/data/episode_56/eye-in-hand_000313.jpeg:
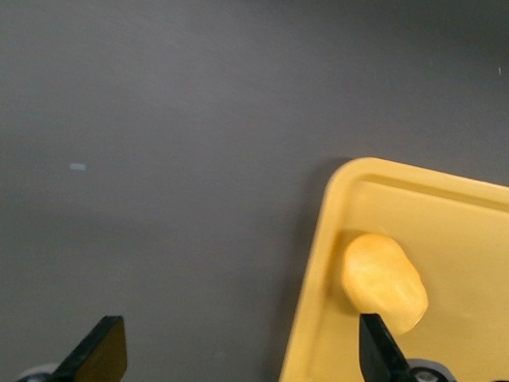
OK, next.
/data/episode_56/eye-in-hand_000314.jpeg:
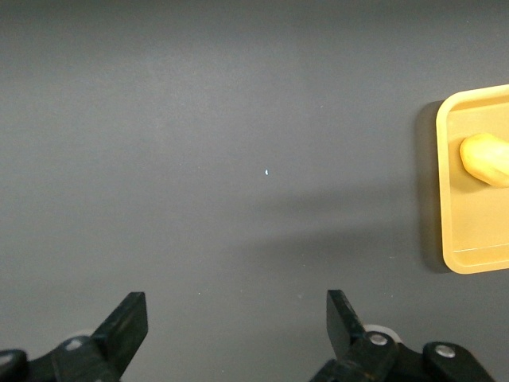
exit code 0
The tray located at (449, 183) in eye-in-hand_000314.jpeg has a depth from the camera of 17 inches.
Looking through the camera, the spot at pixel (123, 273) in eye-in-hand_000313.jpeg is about 16 inches away.
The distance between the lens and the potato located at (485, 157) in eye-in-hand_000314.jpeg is 16 inches.
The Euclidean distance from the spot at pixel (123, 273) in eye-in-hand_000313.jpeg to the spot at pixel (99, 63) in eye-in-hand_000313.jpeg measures 8 inches.
